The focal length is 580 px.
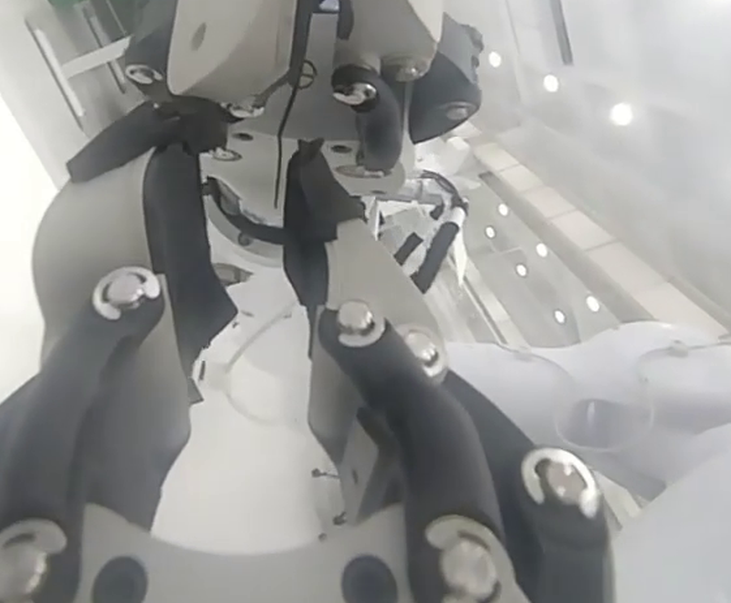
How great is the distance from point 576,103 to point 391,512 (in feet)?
22.831

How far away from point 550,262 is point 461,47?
670.0 cm

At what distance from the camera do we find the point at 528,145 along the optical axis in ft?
22.808

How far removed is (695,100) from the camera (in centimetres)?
510.9

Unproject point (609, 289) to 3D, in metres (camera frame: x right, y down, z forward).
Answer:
(2.275, -0.229, 6.294)

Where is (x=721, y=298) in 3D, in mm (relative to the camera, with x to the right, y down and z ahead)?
(3003, -149, 5851)

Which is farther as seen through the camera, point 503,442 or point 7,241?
point 7,241

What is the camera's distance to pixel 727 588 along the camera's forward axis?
380 millimetres

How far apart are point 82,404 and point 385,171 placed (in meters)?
0.096

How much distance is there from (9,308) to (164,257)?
1.784 feet

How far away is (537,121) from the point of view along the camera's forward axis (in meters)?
6.856

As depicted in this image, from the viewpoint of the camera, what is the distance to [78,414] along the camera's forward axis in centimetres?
7.3

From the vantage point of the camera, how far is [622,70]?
18.316 feet

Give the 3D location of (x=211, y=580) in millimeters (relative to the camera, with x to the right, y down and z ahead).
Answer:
(-16, 27, 64)

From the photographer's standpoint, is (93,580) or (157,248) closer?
(93,580)

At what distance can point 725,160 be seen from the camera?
16.877 ft

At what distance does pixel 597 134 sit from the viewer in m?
6.289

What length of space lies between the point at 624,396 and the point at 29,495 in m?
0.506

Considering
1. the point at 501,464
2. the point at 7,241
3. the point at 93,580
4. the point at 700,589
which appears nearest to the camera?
the point at 93,580

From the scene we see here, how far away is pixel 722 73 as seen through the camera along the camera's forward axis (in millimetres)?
4771

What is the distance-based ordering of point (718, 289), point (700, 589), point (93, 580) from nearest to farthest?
point (93, 580) < point (700, 589) < point (718, 289)
